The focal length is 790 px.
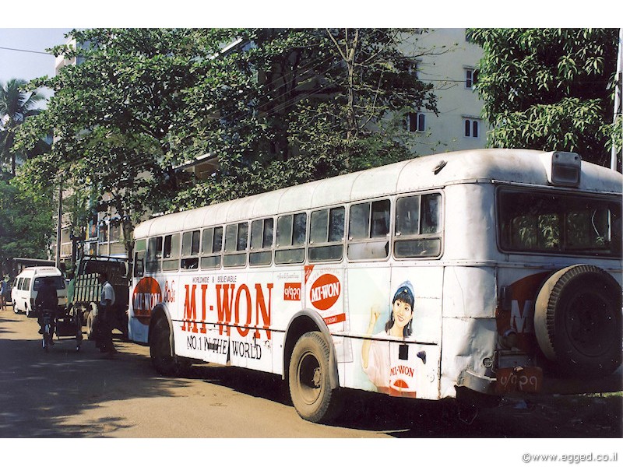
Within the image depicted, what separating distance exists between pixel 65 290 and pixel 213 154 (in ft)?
44.6

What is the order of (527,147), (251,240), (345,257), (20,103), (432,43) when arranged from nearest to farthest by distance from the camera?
(345,257)
(251,240)
(527,147)
(432,43)
(20,103)

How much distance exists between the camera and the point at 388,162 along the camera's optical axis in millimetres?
17125

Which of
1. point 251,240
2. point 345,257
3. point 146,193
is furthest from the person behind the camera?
point 146,193

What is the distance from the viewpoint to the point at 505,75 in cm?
1420

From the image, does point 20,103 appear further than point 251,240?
Yes

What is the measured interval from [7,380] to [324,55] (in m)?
11.7

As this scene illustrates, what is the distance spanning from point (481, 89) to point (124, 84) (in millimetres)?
14550

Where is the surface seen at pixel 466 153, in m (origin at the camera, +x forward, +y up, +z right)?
(7.67, 0.77, 1.50)

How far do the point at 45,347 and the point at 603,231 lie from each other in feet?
45.4

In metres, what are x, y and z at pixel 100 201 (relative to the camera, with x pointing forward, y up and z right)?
(28.00, 1.12, -7.45)

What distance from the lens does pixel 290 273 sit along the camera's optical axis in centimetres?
1010

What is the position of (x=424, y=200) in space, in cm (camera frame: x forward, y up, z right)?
(786, 33, 112)

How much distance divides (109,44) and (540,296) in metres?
23.2

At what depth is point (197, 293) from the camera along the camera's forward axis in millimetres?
12820

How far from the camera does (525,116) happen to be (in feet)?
45.9

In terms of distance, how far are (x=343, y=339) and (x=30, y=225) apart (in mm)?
41547

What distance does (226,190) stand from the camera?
20.4 m

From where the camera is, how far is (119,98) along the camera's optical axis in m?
25.9

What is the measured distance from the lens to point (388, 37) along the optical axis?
1923 centimetres

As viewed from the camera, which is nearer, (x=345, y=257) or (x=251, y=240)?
(x=345, y=257)

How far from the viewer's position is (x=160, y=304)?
14188 millimetres

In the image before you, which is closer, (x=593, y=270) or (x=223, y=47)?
(x=593, y=270)
